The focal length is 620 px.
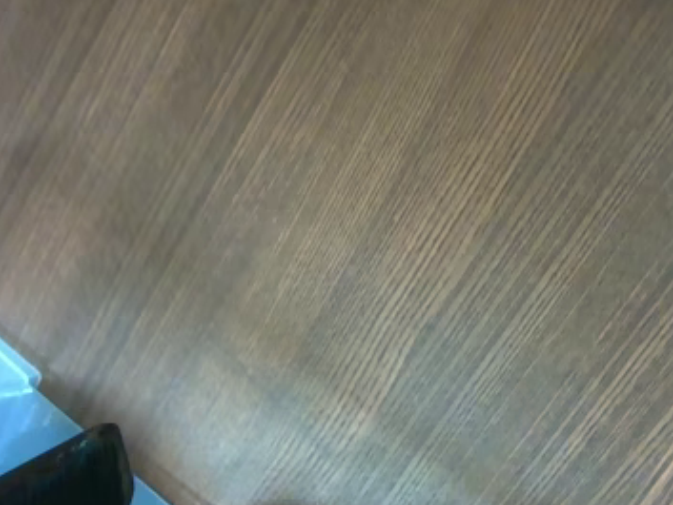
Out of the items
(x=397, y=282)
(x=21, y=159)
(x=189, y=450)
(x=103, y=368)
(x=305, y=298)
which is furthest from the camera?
(x=21, y=159)

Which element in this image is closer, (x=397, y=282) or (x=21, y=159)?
(x=397, y=282)

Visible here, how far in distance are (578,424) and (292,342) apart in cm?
14.5

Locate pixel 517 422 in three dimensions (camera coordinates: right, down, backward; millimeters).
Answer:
(82, 76, -271)

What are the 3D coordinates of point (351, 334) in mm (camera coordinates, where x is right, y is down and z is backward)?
(9, 40, -309)

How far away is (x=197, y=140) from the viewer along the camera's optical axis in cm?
35.0

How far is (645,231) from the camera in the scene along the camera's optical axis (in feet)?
0.798

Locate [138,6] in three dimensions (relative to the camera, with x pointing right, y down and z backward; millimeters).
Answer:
(-110, -139, -367)

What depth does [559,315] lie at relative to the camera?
261 mm

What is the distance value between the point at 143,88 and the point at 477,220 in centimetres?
20.7

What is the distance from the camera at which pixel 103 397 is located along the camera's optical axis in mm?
384

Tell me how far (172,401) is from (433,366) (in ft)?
0.505

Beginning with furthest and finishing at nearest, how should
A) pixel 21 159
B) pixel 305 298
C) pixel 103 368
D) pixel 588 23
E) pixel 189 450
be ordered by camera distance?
pixel 21 159
pixel 103 368
pixel 189 450
pixel 305 298
pixel 588 23

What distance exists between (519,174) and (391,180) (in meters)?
0.062

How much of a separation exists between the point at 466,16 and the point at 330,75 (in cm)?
7.4

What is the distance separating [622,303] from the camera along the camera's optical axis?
9.77 inches

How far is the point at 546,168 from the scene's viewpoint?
0.262 metres

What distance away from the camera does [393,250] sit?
297 millimetres

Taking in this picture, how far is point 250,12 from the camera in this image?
0.332 meters

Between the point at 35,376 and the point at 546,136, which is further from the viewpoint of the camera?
the point at 35,376

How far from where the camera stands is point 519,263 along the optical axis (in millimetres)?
269

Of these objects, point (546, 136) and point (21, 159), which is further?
point (21, 159)

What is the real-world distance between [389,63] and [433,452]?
7.34 inches
